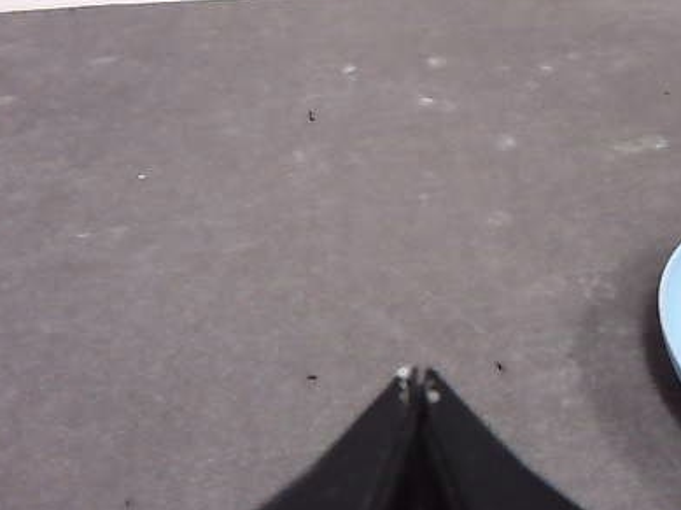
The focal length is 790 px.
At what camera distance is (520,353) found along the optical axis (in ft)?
1.014

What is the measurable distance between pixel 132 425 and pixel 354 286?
0.360ft

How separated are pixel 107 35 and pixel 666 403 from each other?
21.17 inches

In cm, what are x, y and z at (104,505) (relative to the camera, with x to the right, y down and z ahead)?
(-7.5, 8.0, 26.7)

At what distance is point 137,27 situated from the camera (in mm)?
676

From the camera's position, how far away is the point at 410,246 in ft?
1.240

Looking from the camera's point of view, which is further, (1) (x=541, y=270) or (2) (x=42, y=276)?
(2) (x=42, y=276)

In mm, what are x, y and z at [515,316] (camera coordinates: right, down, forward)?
(73, 26, 328)

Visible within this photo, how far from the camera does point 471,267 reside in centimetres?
35.9

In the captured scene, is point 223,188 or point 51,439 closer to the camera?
point 51,439

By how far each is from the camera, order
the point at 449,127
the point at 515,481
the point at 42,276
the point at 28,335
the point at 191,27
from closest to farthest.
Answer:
the point at 515,481 < the point at 28,335 < the point at 42,276 < the point at 449,127 < the point at 191,27

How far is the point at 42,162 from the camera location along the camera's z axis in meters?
0.477

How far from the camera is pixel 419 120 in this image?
495 mm

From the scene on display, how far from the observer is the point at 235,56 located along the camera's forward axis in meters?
0.604

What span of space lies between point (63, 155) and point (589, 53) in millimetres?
365

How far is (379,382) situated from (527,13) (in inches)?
17.92

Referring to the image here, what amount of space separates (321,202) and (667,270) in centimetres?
18.2

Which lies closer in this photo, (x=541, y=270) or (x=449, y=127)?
(x=541, y=270)

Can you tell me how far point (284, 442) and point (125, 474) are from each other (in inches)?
2.08

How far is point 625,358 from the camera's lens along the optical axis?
0.302 m

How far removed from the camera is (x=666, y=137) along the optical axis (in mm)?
453

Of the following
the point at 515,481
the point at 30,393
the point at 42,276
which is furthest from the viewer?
the point at 42,276

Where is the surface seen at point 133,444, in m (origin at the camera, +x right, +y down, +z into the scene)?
(-0.071, 0.066, 0.288)
